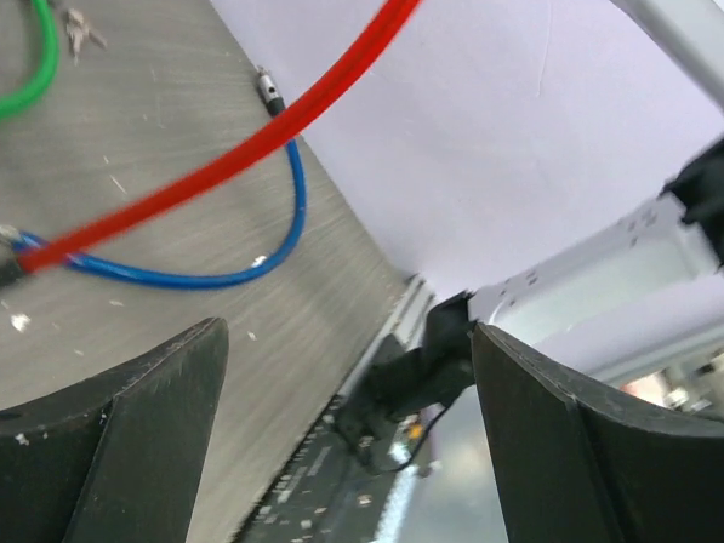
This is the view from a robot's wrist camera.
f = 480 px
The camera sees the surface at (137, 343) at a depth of 335 millimetres.
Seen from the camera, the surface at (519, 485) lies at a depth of 109 millimetres.
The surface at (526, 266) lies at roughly 746 millimetres from the camera.
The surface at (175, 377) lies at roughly 106 millimetres from the camera.
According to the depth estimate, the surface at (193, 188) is 231 millimetres from the camera.
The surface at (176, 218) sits 428 millimetres from the camera.
